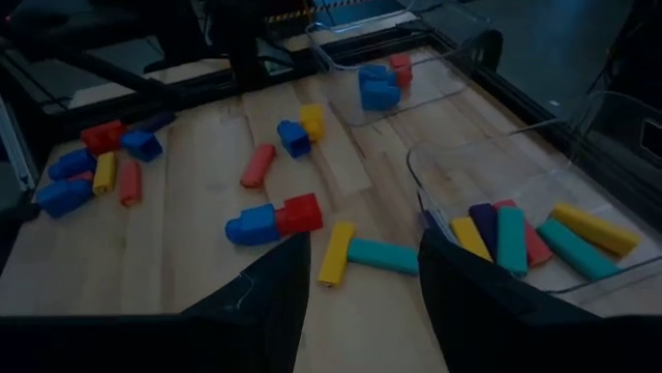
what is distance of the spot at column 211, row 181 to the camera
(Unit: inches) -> The depth is 18.7 in.
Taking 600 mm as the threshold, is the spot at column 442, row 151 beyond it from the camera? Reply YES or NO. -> NO
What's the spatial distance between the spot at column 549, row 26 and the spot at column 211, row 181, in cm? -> About 292.6 cm.
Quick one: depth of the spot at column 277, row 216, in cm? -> It's roughly 38.5 cm from the lens.
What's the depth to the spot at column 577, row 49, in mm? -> It's roughly 2221 mm from the lens.
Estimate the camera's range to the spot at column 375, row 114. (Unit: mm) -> Roughly 540 mm.
